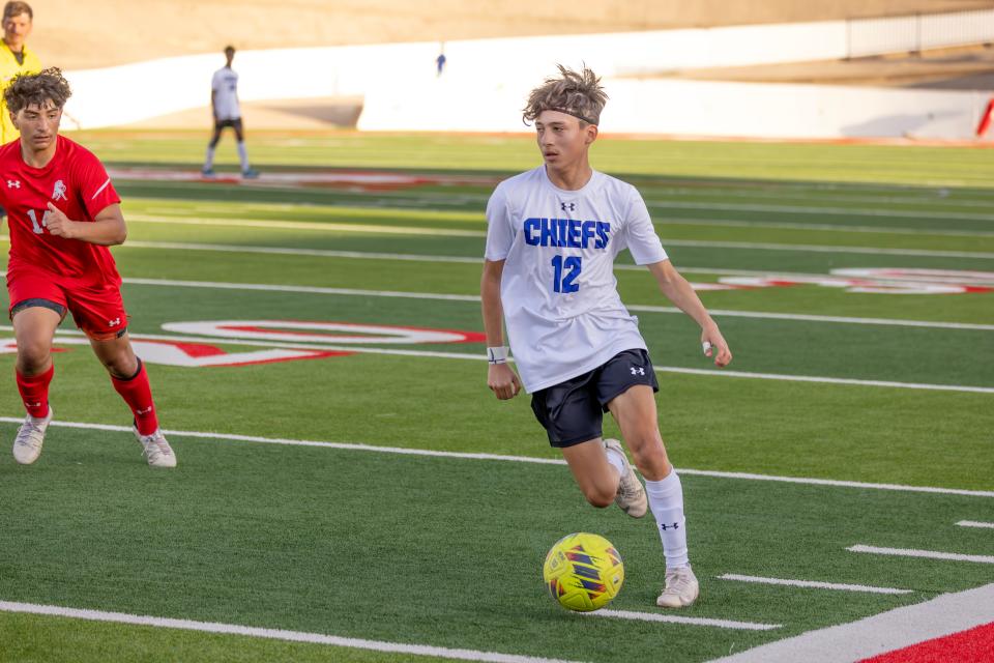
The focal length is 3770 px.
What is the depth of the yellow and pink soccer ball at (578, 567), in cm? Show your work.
Opposite edges: (542, 572), (624, 572)
Actual size ≈ 27.7 cm
Size in pixels = 624 − 542 = 82 px
Distance = focal length × actual size / size in pixels = 3770 × 27.7 / 82 = 1273.5 cm
